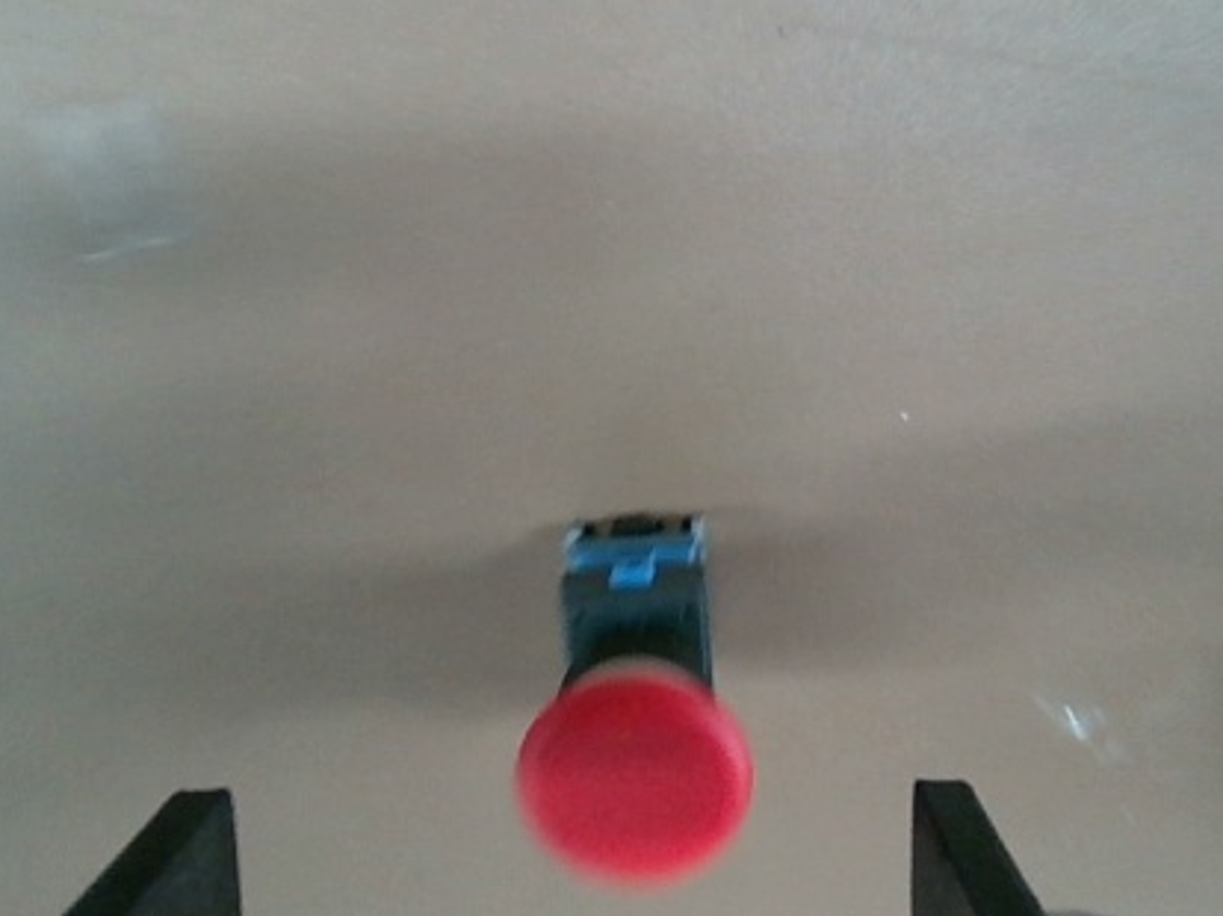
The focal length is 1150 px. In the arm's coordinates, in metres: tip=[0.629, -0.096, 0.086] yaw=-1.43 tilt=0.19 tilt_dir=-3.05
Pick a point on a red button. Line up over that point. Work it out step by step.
Red button: at (636, 766)
Going straight down, the gripper lands at: (590, 725)
Gap right in the picture ≈ 0.008 m
Gap up in the picture ≈ -0.007 m
Picture right, in the arm's axes = (cos(yaw), sin(yaw)) = (cos(-1.43), sin(-1.43)) = (0.140, -0.990)
Picture up, in the arm's axes = (-sin(yaw), cos(yaw)) = (0.990, 0.140)
Move = gap right × picture right + gap up × picture up = 0.008 × (0.140, -0.990) + (-0.007) × (0.990, 0.140) = (-0.006, -0.009) m
New position = tip + move = (0.629, -0.096) + (-0.006, -0.009) = (0.623, -0.105) m
Length of the move = √((-0.006)² + (-0.009)²) = 0.011 m
Lined up to begin with (within 0.02 m)? 0.011 < 0.02, so yes
